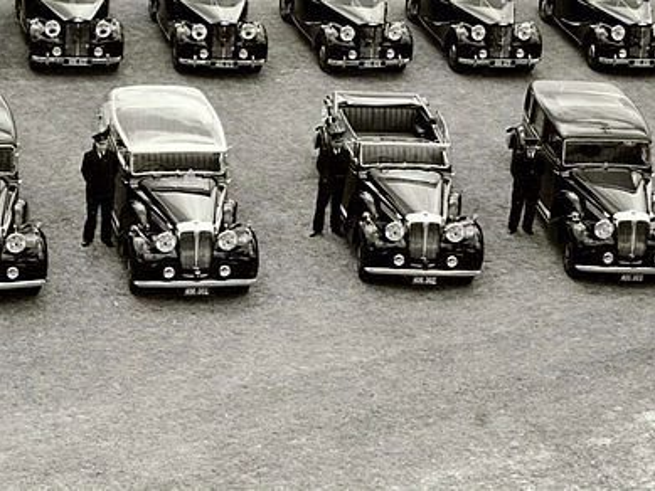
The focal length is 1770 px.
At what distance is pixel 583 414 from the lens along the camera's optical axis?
1943 centimetres

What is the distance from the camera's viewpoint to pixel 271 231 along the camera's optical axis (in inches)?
938

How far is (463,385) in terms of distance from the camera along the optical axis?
19.9 meters

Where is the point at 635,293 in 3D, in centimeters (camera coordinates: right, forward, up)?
(393, 2284, -61)

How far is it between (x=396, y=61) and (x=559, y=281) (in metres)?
8.21

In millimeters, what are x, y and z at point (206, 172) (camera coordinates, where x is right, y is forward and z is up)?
(-1562, 22829, 944)

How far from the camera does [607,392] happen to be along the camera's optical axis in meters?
20.0

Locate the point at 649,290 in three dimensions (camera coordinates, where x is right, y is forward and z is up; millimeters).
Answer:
(4122, 22960, -573)

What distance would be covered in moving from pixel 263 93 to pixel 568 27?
682 cm

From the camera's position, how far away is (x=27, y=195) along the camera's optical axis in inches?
954

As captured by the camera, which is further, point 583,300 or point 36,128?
point 36,128

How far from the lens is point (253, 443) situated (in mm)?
18234

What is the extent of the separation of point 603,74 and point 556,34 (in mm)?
2306

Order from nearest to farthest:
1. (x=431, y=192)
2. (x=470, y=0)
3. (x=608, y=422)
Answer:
1. (x=608, y=422)
2. (x=431, y=192)
3. (x=470, y=0)

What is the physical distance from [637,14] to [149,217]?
503 inches

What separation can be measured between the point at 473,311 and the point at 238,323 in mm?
2988

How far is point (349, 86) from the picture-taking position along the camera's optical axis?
29.7 meters

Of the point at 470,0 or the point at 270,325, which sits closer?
the point at 270,325

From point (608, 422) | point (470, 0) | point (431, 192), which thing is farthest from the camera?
point (470, 0)

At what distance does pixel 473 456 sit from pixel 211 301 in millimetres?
4688

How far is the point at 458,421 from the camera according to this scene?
19.1 m

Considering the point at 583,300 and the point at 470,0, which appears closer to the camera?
the point at 583,300

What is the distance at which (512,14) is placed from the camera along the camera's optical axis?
30.9 m
